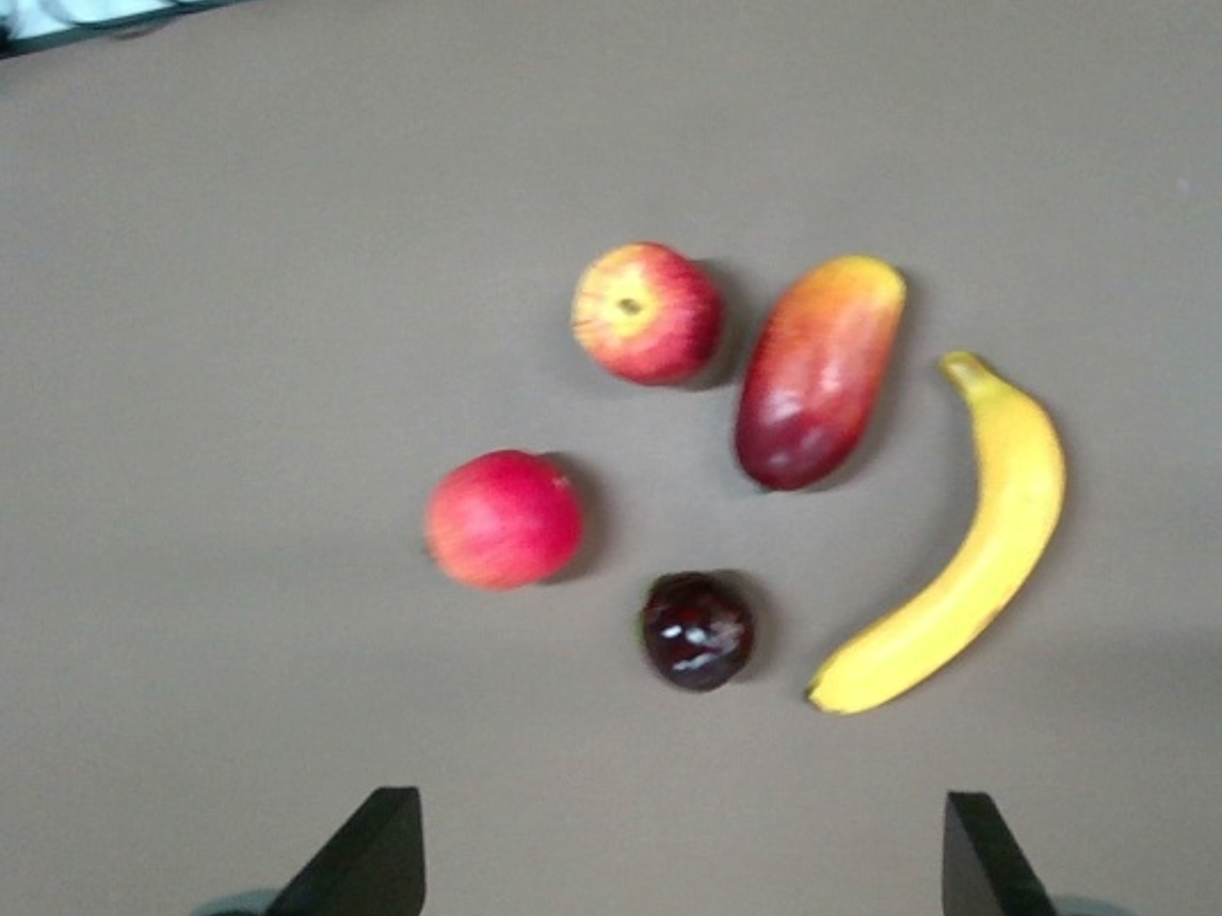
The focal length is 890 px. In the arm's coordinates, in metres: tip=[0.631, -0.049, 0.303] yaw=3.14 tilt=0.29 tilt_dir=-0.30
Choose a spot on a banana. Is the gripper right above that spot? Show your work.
Banana: pixel (960, 560)
Where the gripper would land: (878, 626)
Offset right in the picture ≈ 0.040 m
Offset up in the picture ≈ 0.032 m
Picture right, in the arm's axes = (cos(yaw), sin(yaw)) = (cos(3.14), sin(3.14)) = (-1.000, 0.002)
Picture up, in the arm's axes = (-sin(yaw), cos(yaw)) = (-0.002, -1.000)
Move = offset right × picture right + offset up × picture up = 0.040 × (-1.000, 0.002) + 0.032 × (-0.002, -1.000) = (-0.040, -0.032) m
Goal = tip + move = (0.631, -0.049) + (-0.040, -0.032) = (0.591, -0.081) m
Distance to move = √((-0.040)² + (-0.032)²) = 0.051 m
Lined up (within 0.02 m)? 0.051 ≥ 0.02, so no
